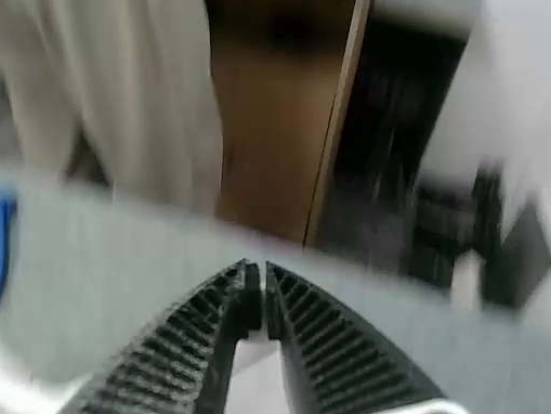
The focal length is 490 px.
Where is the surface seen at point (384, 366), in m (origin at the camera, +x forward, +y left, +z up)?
(0.093, -0.021, -0.030)

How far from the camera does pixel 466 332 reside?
1.739 ft

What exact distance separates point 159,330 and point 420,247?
1.375 metres

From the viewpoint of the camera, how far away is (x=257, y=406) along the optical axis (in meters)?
0.444

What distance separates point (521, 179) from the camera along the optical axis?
4.003 ft

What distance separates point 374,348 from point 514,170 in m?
1.309

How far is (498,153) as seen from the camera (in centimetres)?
131.6

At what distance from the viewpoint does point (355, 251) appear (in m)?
1.409

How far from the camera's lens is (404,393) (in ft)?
0.283

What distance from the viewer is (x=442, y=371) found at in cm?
49.1

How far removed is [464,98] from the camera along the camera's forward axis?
125.8cm

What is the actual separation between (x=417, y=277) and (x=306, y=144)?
1.693ft

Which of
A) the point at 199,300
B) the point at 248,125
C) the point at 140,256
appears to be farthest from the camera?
the point at 248,125

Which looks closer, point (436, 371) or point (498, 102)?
point (436, 371)

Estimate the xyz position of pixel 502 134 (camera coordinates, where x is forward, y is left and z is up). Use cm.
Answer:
(127.5, -59.9, 19.0)

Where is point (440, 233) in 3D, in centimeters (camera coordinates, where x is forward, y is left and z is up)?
(140.2, -47.4, -7.7)

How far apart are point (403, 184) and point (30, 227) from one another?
1094mm

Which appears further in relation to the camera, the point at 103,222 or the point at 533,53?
the point at 533,53

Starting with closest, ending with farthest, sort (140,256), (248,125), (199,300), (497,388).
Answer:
(199,300) < (497,388) < (140,256) < (248,125)

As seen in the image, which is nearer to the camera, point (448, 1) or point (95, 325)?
point (95, 325)

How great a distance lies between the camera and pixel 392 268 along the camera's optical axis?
137.5 centimetres

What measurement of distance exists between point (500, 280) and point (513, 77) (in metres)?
0.493

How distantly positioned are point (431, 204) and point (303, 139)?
592 mm
